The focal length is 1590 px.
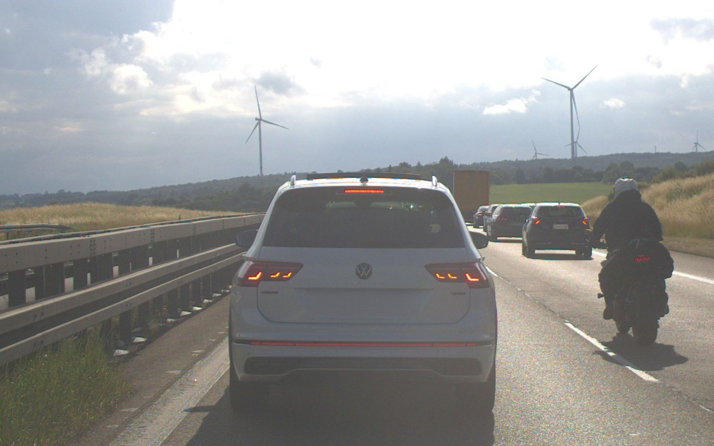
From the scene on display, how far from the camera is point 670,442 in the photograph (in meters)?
9.94

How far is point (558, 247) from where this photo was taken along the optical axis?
4257cm

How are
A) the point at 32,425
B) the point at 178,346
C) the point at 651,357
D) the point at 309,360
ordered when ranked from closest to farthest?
the point at 32,425, the point at 309,360, the point at 651,357, the point at 178,346

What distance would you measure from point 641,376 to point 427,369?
4.07 meters

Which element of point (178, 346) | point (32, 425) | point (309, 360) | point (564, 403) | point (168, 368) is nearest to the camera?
point (32, 425)

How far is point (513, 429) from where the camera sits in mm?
10417

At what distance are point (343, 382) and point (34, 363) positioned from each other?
2.02m

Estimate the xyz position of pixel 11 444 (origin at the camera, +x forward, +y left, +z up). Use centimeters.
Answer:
(851, 184, -117)

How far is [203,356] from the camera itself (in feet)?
50.0

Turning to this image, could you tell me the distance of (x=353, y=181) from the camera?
1223 centimetres

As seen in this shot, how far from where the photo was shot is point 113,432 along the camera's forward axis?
10.4 m

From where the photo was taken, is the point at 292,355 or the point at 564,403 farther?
the point at 564,403

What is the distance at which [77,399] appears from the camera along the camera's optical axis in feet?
32.8

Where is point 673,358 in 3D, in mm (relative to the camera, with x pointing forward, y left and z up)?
(15180, -3028, -1283)

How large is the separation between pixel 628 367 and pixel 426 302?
4775 mm

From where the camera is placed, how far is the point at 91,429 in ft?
33.3

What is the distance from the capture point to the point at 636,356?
15.3 metres

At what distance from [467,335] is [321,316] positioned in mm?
931

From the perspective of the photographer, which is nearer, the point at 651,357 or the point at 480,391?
the point at 480,391

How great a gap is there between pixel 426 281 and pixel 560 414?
1.72m

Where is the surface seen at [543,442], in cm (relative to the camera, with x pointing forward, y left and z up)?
(1004, -118, -137)

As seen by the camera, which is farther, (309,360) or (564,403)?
(564,403)

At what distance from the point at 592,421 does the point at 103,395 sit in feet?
11.0
